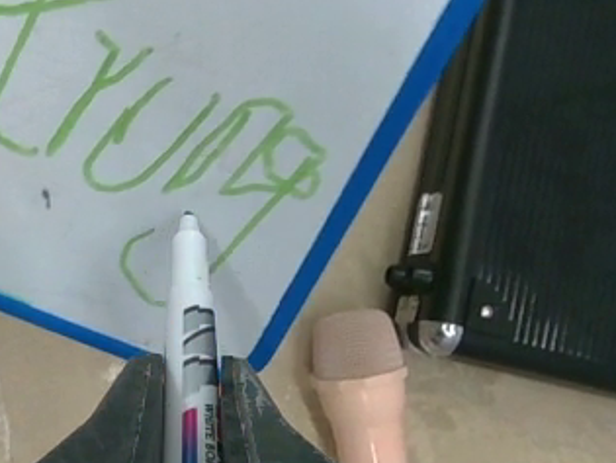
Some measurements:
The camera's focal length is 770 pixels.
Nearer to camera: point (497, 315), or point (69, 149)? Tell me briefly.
The nearer to the camera, of point (497, 315) and point (69, 149), is point (69, 149).
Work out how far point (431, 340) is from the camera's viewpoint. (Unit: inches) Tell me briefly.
Point (431, 340) sits 15.0 inches from the camera.
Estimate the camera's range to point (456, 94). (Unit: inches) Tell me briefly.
The distance between the lens and point (456, 94) is 16.4 inches.
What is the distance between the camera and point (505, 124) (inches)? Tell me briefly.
Point (505, 124) sits 15.6 inches from the camera.
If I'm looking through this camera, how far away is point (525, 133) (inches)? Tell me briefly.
From the lens, point (525, 133) is about 15.7 inches away.
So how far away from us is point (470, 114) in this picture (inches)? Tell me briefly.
Point (470, 114) lies at roughly 15.6 inches from the camera.
